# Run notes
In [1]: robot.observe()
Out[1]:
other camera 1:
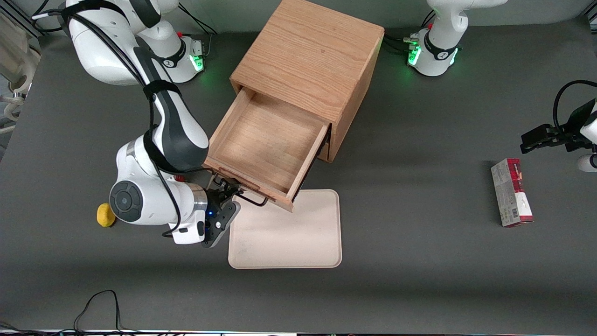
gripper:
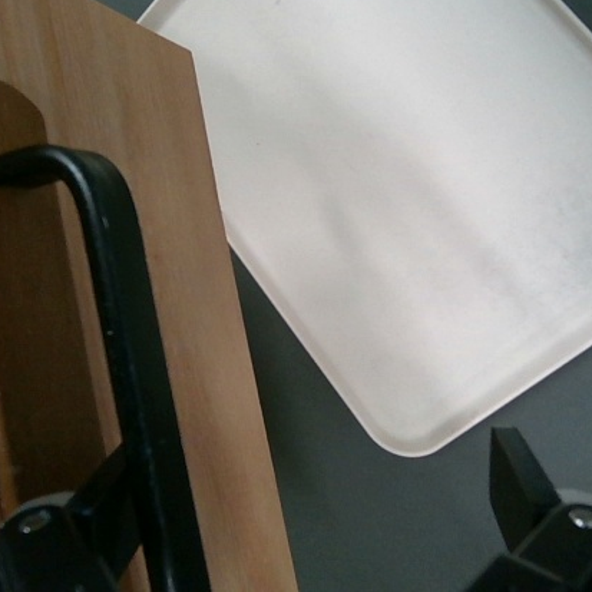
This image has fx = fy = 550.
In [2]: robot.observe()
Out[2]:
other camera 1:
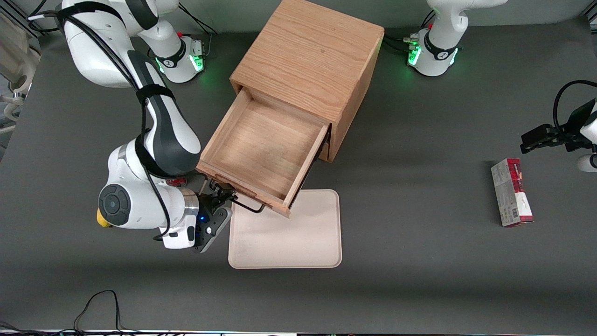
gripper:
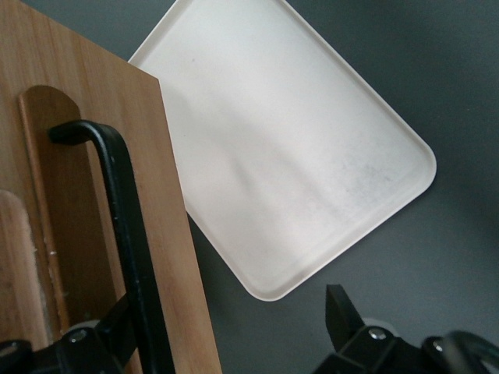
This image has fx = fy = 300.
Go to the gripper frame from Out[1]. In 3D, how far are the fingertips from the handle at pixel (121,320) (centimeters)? Approximately 6.7 cm
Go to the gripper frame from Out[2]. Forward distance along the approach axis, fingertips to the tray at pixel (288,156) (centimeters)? Approximately 22.1 cm
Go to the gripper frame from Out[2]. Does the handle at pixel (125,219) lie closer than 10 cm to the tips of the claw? Yes
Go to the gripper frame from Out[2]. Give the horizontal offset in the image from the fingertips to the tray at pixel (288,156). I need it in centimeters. Right: 5.2 cm
